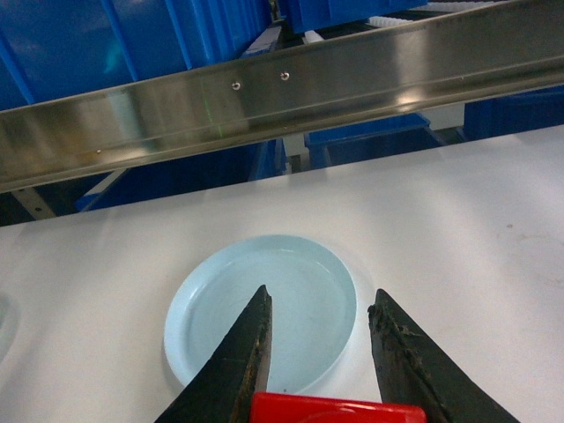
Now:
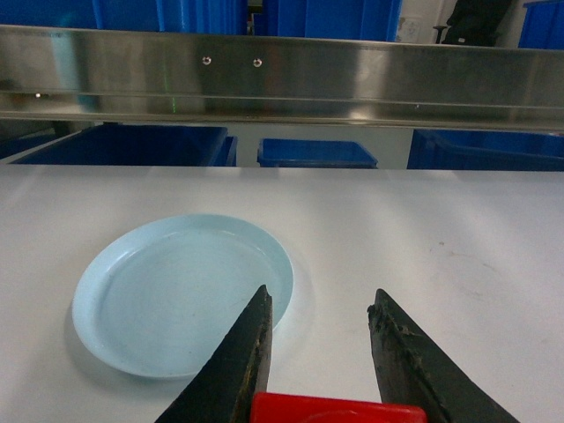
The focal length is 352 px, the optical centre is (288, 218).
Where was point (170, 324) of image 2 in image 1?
hidden
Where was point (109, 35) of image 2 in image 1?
[146, 85]
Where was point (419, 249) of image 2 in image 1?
[485, 237]
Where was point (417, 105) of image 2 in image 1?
[462, 78]
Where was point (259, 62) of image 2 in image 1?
[286, 75]
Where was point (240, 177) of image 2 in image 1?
[289, 186]
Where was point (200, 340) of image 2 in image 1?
[278, 365]
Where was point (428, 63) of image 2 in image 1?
[468, 33]
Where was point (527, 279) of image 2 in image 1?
out of view
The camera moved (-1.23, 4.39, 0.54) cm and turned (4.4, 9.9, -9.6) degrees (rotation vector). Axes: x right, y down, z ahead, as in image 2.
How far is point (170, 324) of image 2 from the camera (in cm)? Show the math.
Same point in image 1: hidden, so can't triangulate
Depth by eye: about 28.6 cm
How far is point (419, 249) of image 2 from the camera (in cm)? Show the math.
Same point in image 1: (485, 237)
Lens distortion: small
Without the rotation = (485, 237) rotated by (-4.4, -9.9, 9.6) degrees = (406, 287)
Disparity in y = 287 - 249 = 38 px
Pixels from centre = 287 - 218 = 69 px
Depth = (focal length * move down - pixels from centre * move ahead) / disparity = (352 * 4.39 - 69 * 0.54) / 38 = (1545.28 - 37.26) / 38 = 1508.02 / 38 = 39.7 cm
